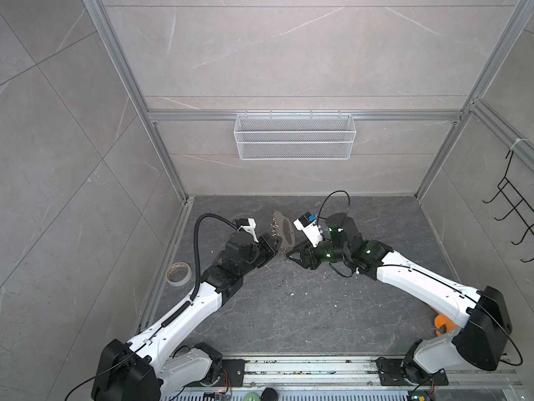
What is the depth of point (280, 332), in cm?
83.2
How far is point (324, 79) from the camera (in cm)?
84.2
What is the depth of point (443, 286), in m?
0.473
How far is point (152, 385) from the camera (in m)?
0.410
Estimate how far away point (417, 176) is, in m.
1.176
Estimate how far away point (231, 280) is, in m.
0.569
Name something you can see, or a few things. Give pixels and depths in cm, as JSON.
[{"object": "white wire mesh basket", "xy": [319, 139], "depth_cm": 89.7}]
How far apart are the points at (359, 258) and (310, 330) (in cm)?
40.1
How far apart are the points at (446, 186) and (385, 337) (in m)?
0.685
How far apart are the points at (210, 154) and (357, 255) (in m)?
0.806
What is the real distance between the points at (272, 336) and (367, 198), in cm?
77.2
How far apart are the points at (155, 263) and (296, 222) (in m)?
0.716
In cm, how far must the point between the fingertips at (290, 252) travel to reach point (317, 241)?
10.9
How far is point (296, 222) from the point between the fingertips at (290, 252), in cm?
11.5
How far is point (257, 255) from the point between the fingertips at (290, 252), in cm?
15.0
